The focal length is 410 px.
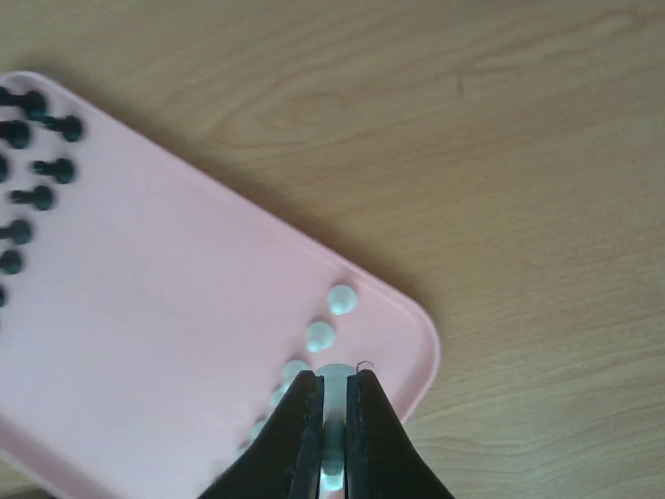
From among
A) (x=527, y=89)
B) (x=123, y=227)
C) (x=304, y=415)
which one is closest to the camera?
(x=304, y=415)

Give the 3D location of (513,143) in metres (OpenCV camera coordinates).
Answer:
(0.094, -0.055, 0.211)

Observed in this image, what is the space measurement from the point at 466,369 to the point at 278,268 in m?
0.118

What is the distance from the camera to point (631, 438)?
215mm

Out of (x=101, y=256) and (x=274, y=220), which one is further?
(x=101, y=256)

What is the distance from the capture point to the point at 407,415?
21.8 centimetres

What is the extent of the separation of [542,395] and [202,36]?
27.4 cm

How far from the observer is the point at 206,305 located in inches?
9.42

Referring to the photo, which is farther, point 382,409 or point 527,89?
point 527,89

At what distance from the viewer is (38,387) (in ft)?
0.846

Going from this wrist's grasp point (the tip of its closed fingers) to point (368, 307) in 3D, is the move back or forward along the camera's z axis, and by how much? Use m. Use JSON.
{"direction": "forward", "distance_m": 0.131}

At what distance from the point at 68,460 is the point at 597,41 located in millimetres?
391

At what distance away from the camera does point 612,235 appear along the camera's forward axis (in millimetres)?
208

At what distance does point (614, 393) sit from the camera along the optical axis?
215mm

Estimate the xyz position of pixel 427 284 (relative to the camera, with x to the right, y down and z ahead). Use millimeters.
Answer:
(52, 19, 223)

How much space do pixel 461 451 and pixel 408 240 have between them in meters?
0.124

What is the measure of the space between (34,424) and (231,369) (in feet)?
0.463

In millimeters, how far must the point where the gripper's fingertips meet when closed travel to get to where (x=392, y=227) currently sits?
139

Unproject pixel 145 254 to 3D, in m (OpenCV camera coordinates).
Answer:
(-0.111, 0.003, 0.241)

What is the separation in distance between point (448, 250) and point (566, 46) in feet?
0.386

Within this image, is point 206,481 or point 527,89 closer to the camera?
point 527,89

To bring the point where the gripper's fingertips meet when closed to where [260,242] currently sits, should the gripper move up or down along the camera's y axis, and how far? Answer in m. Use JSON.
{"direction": "up", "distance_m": 0.037}

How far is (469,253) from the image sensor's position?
21.9cm

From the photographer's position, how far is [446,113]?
214 mm

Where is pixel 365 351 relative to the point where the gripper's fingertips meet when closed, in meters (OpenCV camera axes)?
(0.017, 0.024, 0.133)

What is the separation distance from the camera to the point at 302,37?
0.220 metres

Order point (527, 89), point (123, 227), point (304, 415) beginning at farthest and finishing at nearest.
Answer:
point (123, 227) > point (527, 89) > point (304, 415)
